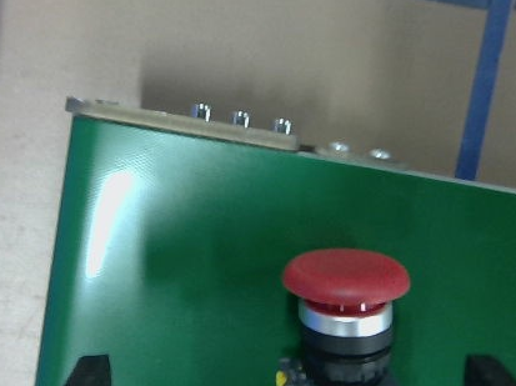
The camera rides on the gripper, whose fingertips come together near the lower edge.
the red-capped button seen at column 345, row 289 up/down offset (gripper frame) (cm):
up by 1.2
the red-capped button seen at column 345, row 289 L-R distance from jaws (cm):
right by 1.9
